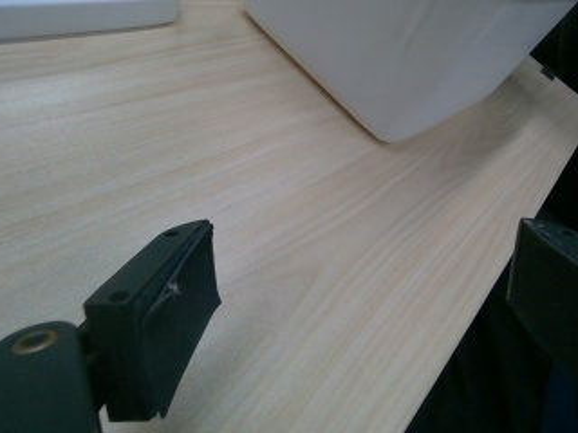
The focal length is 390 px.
Operator: Is the surface at [326, 98] more distant from the camera than 60 cm? True or false?
Robot: false
Operator: I want to know how far the surface at [76, 110] is from the camera.
Robot: roughly 19.6 cm
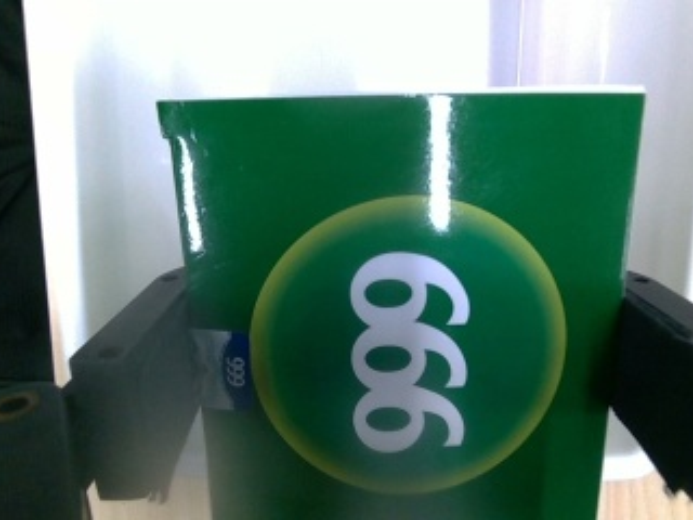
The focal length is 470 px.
Operator: Is the surface at [198, 165] more distant from the camera than 20 cm? True or false?
Robot: false
Operator: I want to know how far the surface at [574, 53] is from the camera.
Robot: roughly 23.8 cm
